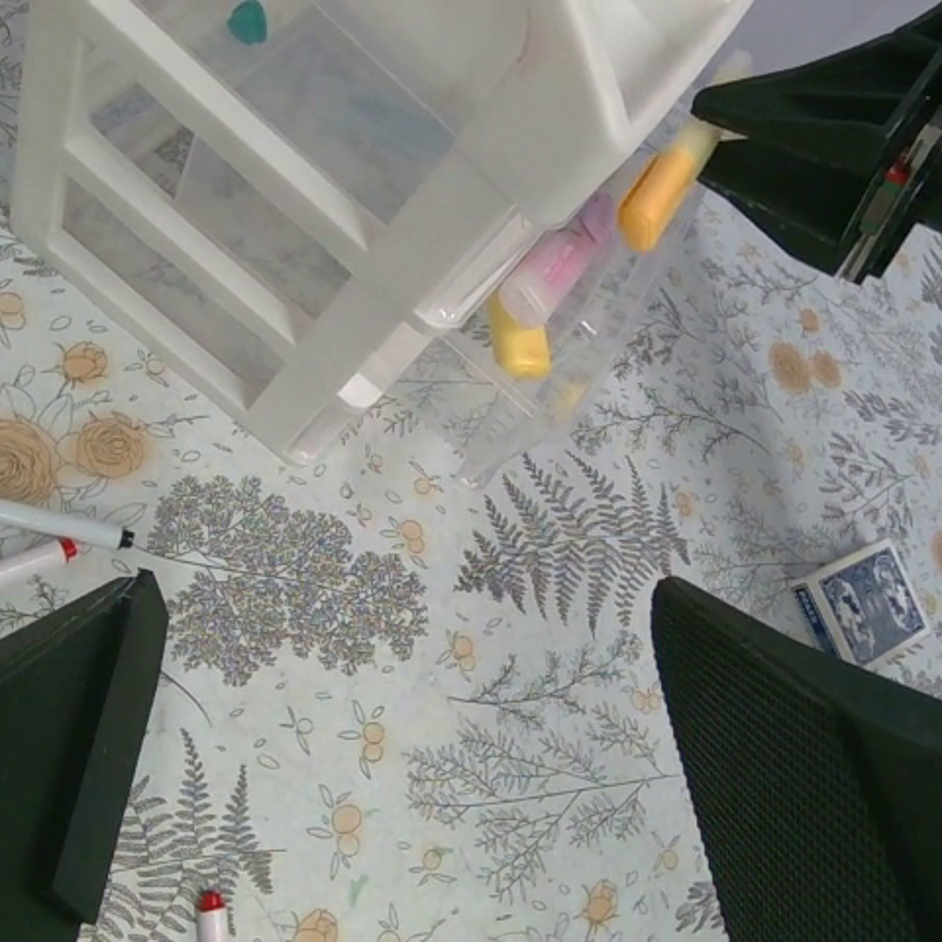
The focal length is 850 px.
The yellow highlighter at (x=656, y=195): which way does the red marker at (x=210, y=907) have to move to get there, right or left? Answer: right
Which way does the yellow highlighter at (x=656, y=195) have to go in the picture to reach the red marker at (x=210, y=907)? Up or down? Answer: down
